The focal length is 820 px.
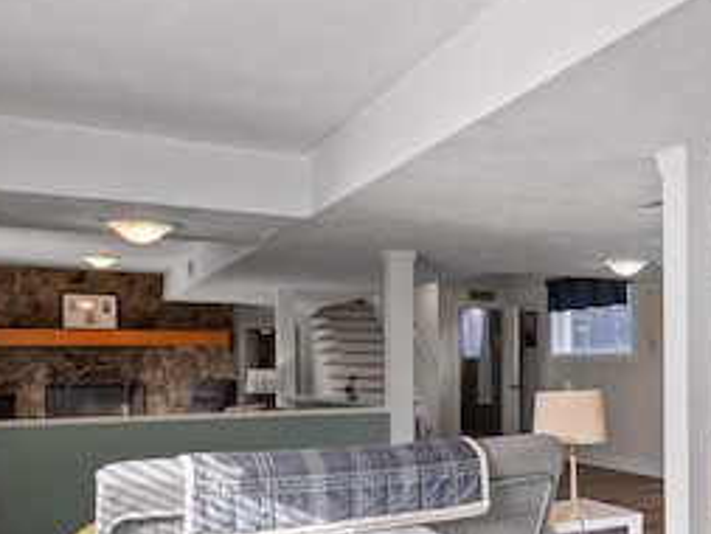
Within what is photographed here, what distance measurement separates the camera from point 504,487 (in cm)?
327

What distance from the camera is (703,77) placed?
2.38 m

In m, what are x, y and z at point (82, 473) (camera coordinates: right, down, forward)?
(-1.60, 1.29, 5.40)

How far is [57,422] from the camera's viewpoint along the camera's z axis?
5.40m

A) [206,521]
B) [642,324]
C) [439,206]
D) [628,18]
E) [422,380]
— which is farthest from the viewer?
[422,380]

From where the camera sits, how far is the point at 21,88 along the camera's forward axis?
159 inches

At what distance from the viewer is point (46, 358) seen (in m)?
11.1

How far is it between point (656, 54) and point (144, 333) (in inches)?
383

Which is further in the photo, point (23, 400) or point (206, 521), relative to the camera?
point (23, 400)

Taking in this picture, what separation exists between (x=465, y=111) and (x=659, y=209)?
1848 millimetres

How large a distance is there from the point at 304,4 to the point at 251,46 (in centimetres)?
46

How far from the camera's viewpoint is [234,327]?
12043 millimetres

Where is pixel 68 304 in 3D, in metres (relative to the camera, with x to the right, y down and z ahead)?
(-3.35, 0.55, 11.16)

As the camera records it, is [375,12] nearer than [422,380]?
Yes

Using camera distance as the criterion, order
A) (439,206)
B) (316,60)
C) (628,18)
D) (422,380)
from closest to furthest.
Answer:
(628,18) → (316,60) → (439,206) → (422,380)

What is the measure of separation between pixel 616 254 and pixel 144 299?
6997mm

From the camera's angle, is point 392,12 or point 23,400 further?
point 23,400

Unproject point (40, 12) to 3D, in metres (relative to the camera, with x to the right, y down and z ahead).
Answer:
(-0.99, -0.82, 3.19)

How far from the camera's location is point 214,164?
15.9ft

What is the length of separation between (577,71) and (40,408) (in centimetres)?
1001

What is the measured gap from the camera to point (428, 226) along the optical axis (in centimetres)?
514

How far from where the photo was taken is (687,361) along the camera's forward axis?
298cm

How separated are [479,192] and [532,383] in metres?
6.47
